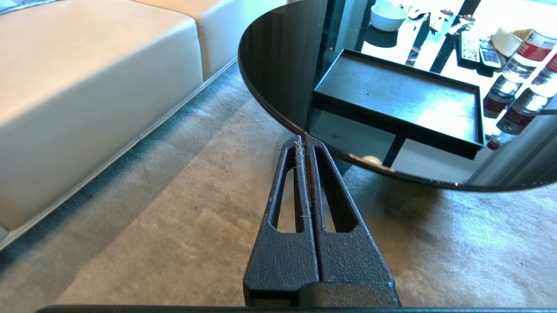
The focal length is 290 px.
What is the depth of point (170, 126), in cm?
120.2
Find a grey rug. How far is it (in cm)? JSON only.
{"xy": [144, 242], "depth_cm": 84.4}
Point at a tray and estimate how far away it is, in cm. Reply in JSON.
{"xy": [411, 102], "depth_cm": 64.3}
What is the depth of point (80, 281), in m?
0.770
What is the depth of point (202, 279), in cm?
78.0
